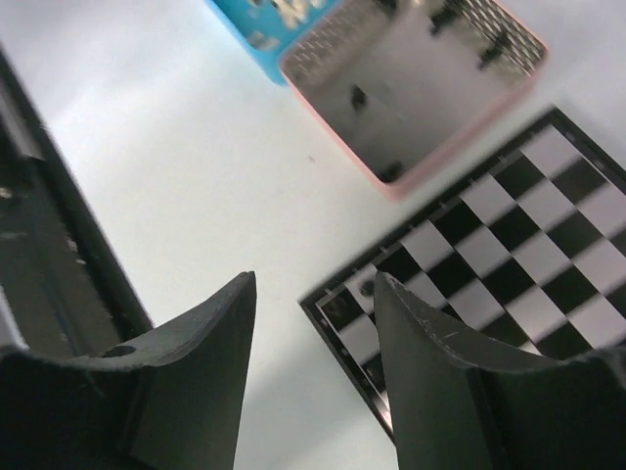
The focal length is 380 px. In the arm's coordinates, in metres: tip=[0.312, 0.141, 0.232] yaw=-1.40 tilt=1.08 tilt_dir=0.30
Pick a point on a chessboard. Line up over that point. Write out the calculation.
Chessboard: pixel (515, 252)
Spot straight below the gripper: (370, 294)
Offset right in the image ≈ 0.122 m
Offset up in the image ≈ 0.033 m
Image right, in the arm's axes = (cos(yaw), sin(yaw)) = (cos(-1.40), sin(-1.40)) = (0.170, -0.985)
Image up, in the arm's axes = (-sin(yaw), cos(yaw)) = (0.985, 0.170)
Move = offset right × image right + offset up × image up = 0.122 × (0.170, -0.985) + 0.033 × (0.985, 0.170) = (0.053, -0.115) m
Goal = tip + move = (0.312, 0.141) + (0.053, -0.115) = (0.365, 0.026) m
Length of the move = √(0.053² + (-0.115)²) = 0.127 m
Lined up to begin with (within 0.02 m)? 0.127 ≥ 0.02, so no
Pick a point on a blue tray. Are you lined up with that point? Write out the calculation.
Blue tray: pixel (257, 24)
Spot straight below the gripper: (370, 294)
Offset right in the image ≈ -0.118 m
Offset up in the image ≈ 0.299 m
Image right, in the arm's axes = (cos(yaw), sin(yaw)) = (cos(-1.40), sin(-1.40)) = (0.170, -0.985)
Image up, in the arm's axes = (-sin(yaw), cos(yaw)) = (0.985, 0.170)
Move = offset right × image right + offset up × image up = -0.118 × (0.170, -0.985) + 0.299 × (0.985, 0.170) = (0.274, 0.167) m
Goal = tip + move = (0.312, 0.141) + (0.274, 0.167) = (0.586, 0.308) m
Length of the move = √(0.274² + 0.167²) = 0.321 m
Lined up (within 0.02 m)? 0.321 ≥ 0.02, so no
